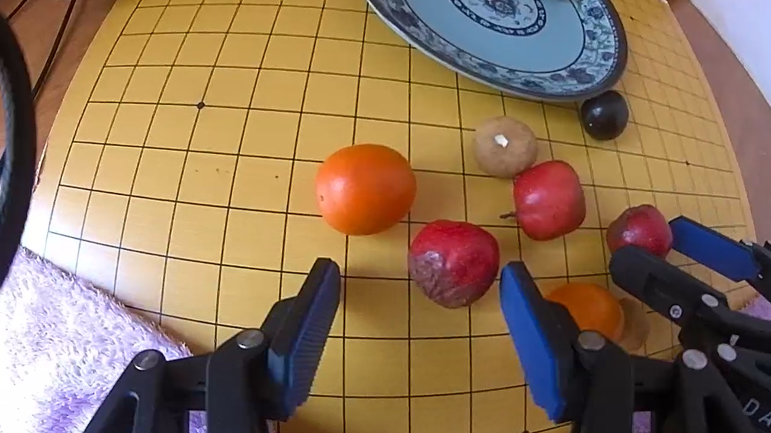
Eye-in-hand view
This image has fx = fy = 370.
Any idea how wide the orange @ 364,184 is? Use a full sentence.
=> The orange @ 364,184 has a width of 3 centimetres.
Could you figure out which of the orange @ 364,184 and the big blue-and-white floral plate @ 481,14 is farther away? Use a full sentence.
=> Between the orange @ 364,184 and the big blue-and-white floral plate @ 481,14, the more distant from the lens is the big blue-and-white floral plate.
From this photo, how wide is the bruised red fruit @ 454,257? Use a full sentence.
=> The width of the bruised red fruit @ 454,257 is 3 centimetres.
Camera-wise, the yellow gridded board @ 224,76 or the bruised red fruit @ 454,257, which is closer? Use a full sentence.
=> Between the yellow gridded board @ 224,76 and the bruised red fruit @ 454,257, the one that comes first in depth is the bruised red fruit.
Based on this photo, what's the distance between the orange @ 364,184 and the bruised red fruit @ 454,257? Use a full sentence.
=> Going straight from the orange @ 364,184 to the bruised red fruit @ 454,257 covers 4 centimetres.
